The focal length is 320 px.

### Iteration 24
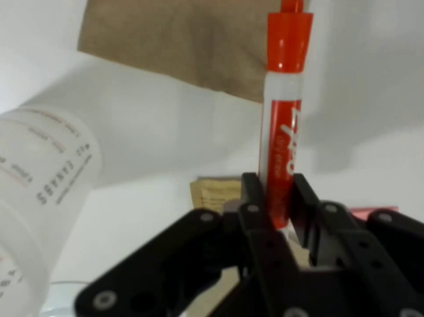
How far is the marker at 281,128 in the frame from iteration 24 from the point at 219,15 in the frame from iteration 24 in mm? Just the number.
73
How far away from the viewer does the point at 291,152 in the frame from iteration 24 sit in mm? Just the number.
149

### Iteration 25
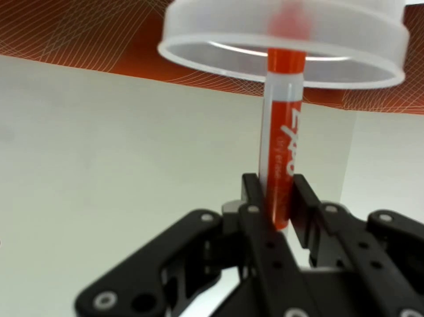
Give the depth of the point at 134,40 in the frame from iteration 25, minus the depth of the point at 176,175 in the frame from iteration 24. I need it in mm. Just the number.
705
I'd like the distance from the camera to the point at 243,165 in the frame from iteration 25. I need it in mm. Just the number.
1291
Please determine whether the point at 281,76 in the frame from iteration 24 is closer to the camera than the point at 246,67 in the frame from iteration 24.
yes
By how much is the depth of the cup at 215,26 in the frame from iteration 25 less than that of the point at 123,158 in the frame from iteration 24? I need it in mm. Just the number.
111
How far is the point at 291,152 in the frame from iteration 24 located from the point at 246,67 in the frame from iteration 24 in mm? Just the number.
63
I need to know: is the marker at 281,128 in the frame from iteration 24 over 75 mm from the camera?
yes
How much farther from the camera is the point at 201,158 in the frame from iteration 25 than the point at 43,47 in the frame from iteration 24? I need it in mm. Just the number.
1054
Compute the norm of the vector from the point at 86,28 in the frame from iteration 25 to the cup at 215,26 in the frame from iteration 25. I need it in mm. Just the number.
903
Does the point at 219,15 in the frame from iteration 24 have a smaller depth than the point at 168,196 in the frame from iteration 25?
yes
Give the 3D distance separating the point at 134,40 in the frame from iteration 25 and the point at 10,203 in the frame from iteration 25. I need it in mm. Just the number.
665
